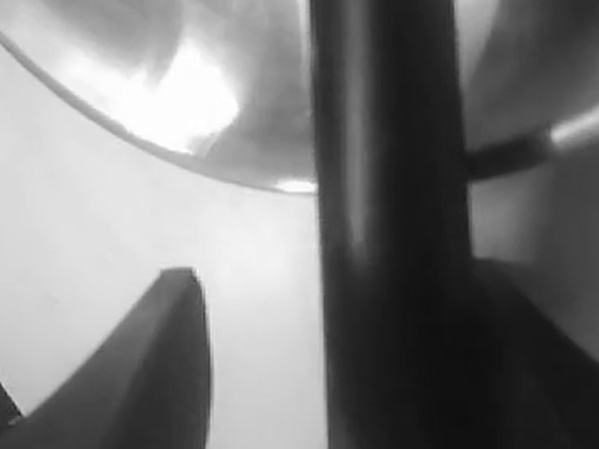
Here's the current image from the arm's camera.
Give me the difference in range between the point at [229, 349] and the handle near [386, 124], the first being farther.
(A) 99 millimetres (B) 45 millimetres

(A)

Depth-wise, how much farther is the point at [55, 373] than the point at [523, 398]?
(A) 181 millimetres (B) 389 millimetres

(A)

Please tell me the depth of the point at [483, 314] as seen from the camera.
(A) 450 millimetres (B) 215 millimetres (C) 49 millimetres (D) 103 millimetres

(D)

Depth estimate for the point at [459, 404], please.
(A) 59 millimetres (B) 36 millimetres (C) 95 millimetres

(C)

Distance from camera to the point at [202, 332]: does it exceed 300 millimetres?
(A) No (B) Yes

(A)

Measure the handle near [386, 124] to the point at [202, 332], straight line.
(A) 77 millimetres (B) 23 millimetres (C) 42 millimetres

(C)

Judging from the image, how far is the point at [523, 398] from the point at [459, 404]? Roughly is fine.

11 millimetres

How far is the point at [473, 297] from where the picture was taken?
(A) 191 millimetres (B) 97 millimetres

(B)

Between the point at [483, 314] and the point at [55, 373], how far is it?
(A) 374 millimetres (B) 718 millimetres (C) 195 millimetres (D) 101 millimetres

(C)

